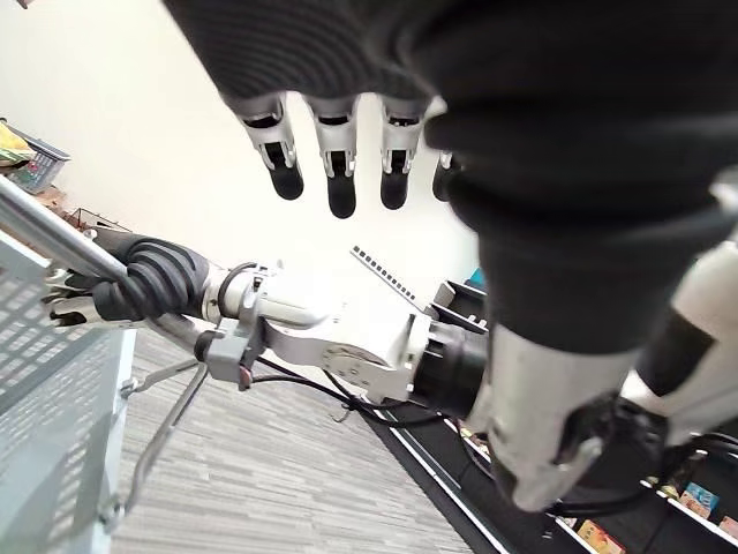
What depth does the camera see the spot at pixel <474, 81> at?

Approximately 6.1 centimeters.

The spot at pixel <140, 285> or the spot at pixel <581, 290>, farther from camera?

The spot at pixel <140, 285>.

Tell me how far into the scene the spot at pixel <580, 187> sits, measured from the camera.

Approximately 6.6 centimeters.

What's the straight distance from the spot at pixel <680, 337> over to the spot at pixel <474, 81>?

Approximately 25.7 centimeters.

Need depth of the spot at pixel <377, 361> from the camera.

Approximately 26.9 centimeters.

